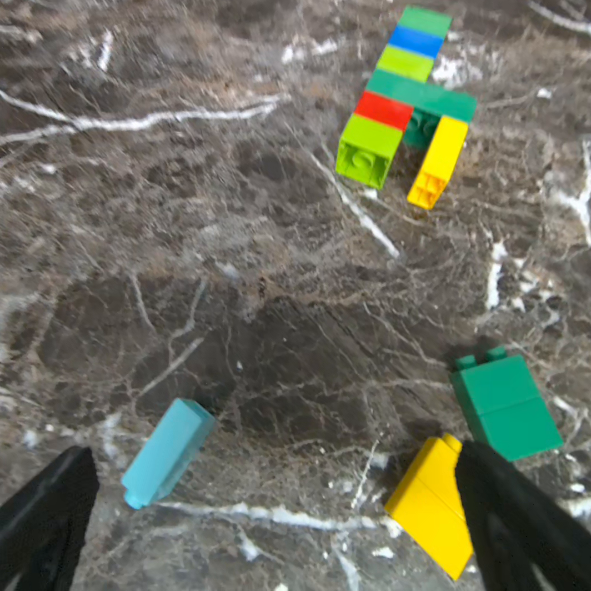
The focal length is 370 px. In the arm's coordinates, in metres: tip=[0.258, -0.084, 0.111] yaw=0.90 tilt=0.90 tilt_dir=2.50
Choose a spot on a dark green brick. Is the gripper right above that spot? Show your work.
Dark green brick: at (506, 416)
Going straight down, the gripper lands at: (278, 446)
Error right in the picture: about 0.105 m
Error up in the picture: about 0.012 m
Picture right, in the arm's axes = (cos(yaw), sin(yaw)) = (cos(0.90), sin(0.90)) = (0.622, 0.783)
Picture up, in the arm's axes = (-sin(yaw), cos(yaw)) = (-0.783, 0.622)
Move = error right * picture right + error up * picture up = 0.105 * (0.622, 0.783) + 0.012 * (-0.783, 0.622) = (0.056, 0.090) m
Target = tip + move = (0.258, -0.084) + (0.056, 0.090) = (0.314, 0.006) m
Length of the move = sqrt(0.056^2 + 0.090^2) = 0.106 m
Lined up (within 0.02 m)? 0.106 >= 0.02, so no
